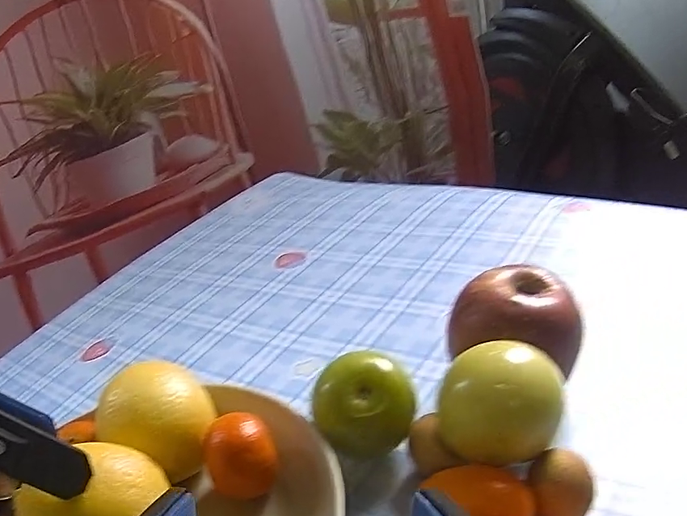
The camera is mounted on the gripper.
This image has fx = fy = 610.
- If I drag the green fruit at (363, 399) straight away from the yellow citrus fruit at (124, 483), which way does it move in the image, right or left?
= right
- Moving the yellow citrus fruit at (124, 483) only sideways to close the gap with the green fruit at (363, 399), does it go left or right?
= right
